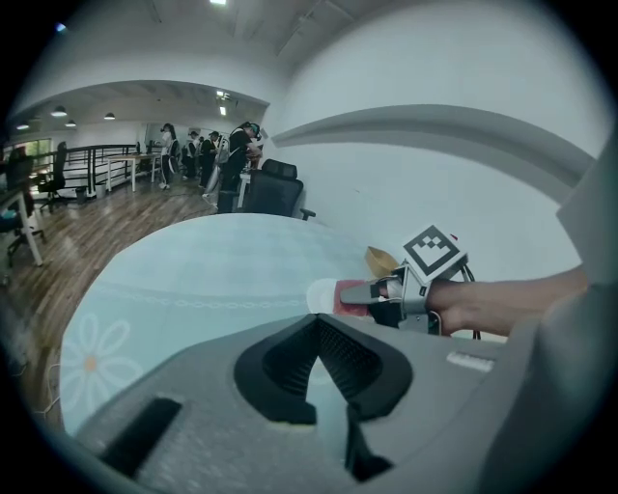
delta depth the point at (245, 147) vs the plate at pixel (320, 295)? ~1375 millimetres
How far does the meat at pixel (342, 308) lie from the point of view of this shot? ~249 millimetres
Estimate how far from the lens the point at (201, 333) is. ~156 millimetres
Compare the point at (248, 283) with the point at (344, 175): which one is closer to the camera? the point at (248, 283)
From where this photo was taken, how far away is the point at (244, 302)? ~231 millimetres
